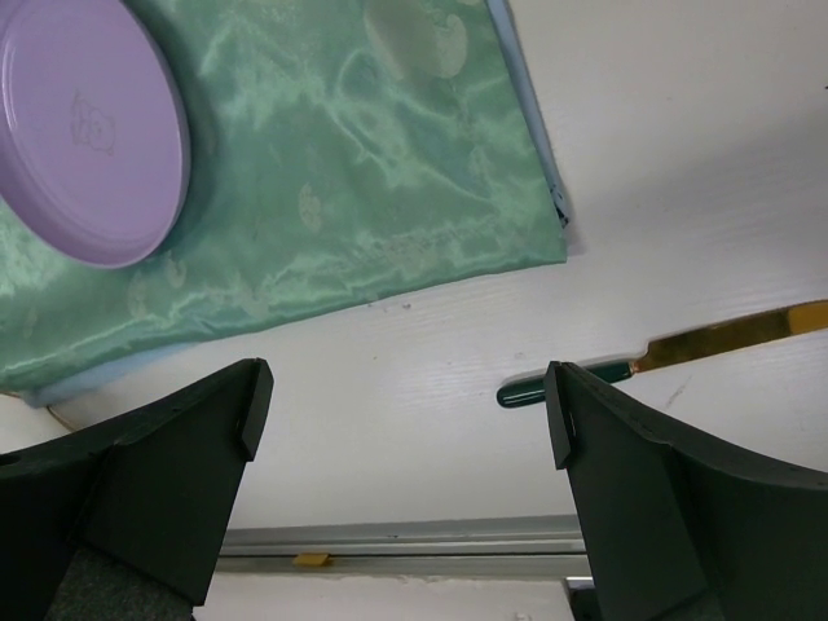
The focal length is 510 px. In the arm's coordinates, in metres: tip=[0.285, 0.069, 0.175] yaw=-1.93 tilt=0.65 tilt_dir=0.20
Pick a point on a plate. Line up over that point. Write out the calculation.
Plate: pixel (93, 126)
Spot straight below the gripper: (516, 259)
Gap right in the image ≈ -0.306 m
Gap up in the image ≈ 0.070 m
Image right, in the arm's axes = (cos(yaw), sin(yaw)) = (cos(-1.93), sin(-1.93)) = (-0.352, -0.936)
Image up, in the arm's axes = (-sin(yaw), cos(yaw)) = (0.936, -0.352)
Move = gap right * image right + gap up * image up = -0.306 * (-0.352, -0.936) + 0.070 * (0.936, -0.352) = (0.173, 0.262) m
New position = tip + move = (0.285, 0.069) + (0.173, 0.262) = (0.458, 0.331) m
Length of the move = sqrt(0.173^2 + 0.262^2) = 0.314 m
Lined up before the move (within 0.02 m)? 0.314 >= 0.02, so no
